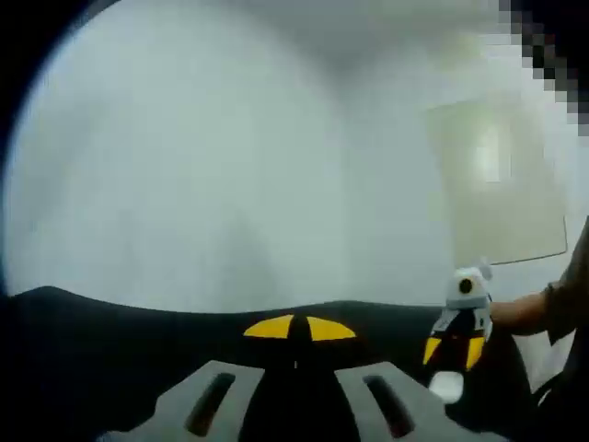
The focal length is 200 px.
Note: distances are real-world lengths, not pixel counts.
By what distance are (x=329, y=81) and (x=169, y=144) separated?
1150mm

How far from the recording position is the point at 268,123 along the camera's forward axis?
28.18 inches

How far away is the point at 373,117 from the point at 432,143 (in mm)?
406

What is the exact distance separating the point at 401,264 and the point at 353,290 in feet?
0.89

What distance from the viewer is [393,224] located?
2.633 ft

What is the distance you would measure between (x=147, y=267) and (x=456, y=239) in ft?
3.37

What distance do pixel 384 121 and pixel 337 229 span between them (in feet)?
2.18

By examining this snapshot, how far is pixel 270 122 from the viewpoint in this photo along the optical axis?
72.2 cm

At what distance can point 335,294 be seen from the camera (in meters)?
0.85

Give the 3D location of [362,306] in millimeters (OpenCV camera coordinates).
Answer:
(243, 312, 702)

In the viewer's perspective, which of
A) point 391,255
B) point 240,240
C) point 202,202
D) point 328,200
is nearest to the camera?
point 202,202

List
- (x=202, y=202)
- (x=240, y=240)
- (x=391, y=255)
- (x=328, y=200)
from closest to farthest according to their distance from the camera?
(x=202, y=202) → (x=240, y=240) → (x=391, y=255) → (x=328, y=200)

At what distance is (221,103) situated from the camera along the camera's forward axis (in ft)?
1.91

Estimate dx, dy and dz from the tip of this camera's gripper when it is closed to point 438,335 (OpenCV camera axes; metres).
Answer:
(0.201, 0.105, 0.072)

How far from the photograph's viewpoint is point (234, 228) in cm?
59.0

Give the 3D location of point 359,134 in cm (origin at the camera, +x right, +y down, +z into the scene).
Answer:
(34.1, -53.7, 100.9)

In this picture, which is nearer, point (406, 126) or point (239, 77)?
point (239, 77)

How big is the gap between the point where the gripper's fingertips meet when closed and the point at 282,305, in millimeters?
596

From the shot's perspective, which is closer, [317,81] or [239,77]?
[239,77]

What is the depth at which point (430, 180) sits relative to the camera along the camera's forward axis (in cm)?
68.9

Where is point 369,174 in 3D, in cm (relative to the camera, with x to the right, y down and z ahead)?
(35.3, -27.2, 93.4)

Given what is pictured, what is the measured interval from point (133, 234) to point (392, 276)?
946 mm

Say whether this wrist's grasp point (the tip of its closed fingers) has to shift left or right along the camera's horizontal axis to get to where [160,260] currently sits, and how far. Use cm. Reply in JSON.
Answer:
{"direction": "left", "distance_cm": 37.8}

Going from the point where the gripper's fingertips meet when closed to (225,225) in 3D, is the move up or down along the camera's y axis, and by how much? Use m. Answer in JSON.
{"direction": "up", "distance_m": 0.057}

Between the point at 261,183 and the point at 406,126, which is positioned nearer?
the point at 261,183

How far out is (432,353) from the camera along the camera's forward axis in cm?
16.7

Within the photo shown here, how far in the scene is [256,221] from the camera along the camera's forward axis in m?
0.65
